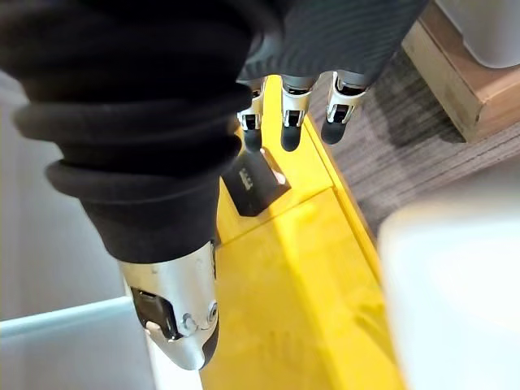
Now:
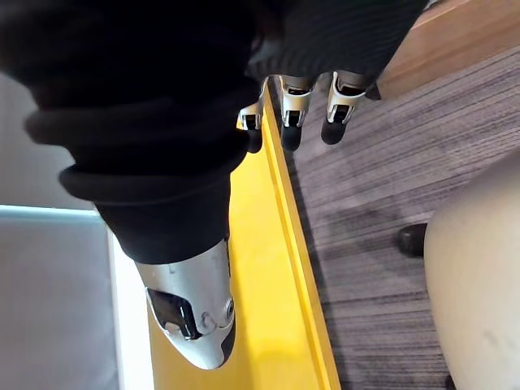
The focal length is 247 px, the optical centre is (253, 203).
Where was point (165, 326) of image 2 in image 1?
on the gripper
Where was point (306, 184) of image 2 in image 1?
hidden
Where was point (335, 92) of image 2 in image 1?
on the gripper
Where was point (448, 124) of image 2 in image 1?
out of view
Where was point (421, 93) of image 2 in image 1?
out of view
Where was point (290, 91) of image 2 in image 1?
on the gripper
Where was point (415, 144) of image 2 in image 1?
out of view
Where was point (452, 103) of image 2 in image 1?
out of view
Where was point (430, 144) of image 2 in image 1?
out of view
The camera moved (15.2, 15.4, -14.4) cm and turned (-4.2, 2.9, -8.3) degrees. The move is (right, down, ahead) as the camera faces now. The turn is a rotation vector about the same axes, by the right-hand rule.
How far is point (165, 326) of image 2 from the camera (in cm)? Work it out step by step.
Match in image 1: it moves with the camera, so can't triangulate
Depth ≈ 6.4 cm
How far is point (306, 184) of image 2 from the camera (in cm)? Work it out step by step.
Match in image 1: hidden, so can't triangulate
Depth ≈ 67.7 cm
